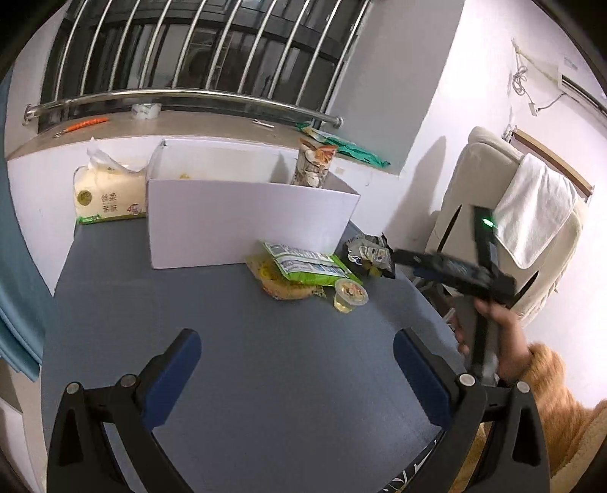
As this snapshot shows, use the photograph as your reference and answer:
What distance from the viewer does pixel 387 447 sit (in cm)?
16.5

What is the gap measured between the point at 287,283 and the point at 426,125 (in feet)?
2.492

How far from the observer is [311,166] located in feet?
1.201

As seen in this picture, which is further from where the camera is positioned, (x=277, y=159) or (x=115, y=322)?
(x=277, y=159)

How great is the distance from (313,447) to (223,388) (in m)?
0.096

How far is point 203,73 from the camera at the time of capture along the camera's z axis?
1.930 feet

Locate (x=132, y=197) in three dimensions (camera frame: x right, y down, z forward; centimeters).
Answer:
(-26.0, -10.3, 28.6)

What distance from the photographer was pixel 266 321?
25.3cm

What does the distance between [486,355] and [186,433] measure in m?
0.316

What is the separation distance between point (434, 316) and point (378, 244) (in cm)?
16.9

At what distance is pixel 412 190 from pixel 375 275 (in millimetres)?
637

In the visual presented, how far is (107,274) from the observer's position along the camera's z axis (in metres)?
0.216

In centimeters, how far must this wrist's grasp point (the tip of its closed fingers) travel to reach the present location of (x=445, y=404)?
9.0

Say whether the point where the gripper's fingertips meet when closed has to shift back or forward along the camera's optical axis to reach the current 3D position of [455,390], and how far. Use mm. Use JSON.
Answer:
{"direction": "back", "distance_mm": 73}

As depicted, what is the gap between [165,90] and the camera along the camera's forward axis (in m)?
0.536

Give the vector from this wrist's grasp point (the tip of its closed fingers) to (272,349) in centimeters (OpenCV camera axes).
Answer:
(-2.7, 5.4, 9.6)

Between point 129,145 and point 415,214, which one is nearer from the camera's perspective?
point 129,145

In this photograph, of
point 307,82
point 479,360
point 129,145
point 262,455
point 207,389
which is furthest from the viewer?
point 307,82

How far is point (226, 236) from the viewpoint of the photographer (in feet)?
0.893

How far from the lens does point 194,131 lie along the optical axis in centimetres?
41.8

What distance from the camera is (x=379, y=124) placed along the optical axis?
0.760m

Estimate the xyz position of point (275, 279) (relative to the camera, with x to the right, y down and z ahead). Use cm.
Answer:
(-2.9, 2.0, 28.2)

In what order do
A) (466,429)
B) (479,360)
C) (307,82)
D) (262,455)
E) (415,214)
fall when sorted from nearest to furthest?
(466,429) → (262,455) → (479,360) → (307,82) → (415,214)

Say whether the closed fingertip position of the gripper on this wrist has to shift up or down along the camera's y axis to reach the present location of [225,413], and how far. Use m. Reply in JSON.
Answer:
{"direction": "down", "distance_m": 0.093}

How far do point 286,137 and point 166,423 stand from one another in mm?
691

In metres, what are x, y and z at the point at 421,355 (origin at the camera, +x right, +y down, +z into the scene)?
(0.049, 0.037, 0.079)

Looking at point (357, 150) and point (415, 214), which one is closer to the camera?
point (357, 150)
